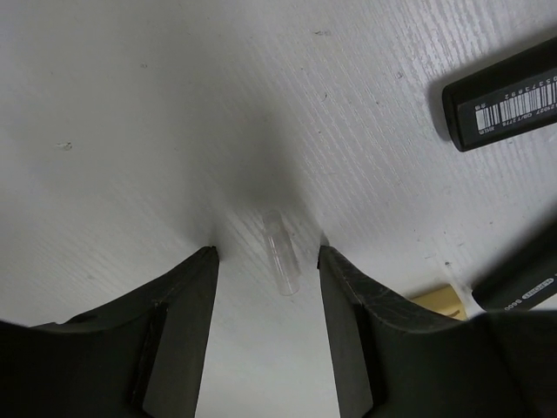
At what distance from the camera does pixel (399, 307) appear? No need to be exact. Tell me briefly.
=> Pixel (399, 307) is at a depth of 3 inches.
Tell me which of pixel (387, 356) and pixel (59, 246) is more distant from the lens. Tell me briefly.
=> In this photo, of pixel (387, 356) and pixel (59, 246), the more distant one is pixel (59, 246).
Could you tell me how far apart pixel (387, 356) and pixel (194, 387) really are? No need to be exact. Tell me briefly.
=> Taking depth into account, pixel (387, 356) and pixel (194, 387) are 3 inches apart.
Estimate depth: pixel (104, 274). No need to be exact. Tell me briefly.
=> In this image, the depth of pixel (104, 274) is roughly 6 inches.
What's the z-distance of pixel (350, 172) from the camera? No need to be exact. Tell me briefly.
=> From where the picture was taken, pixel (350, 172) is about 5 inches away.
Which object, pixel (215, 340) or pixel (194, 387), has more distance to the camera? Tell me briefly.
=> Of pixel (215, 340) and pixel (194, 387), the more distant from the viewpoint is pixel (215, 340).
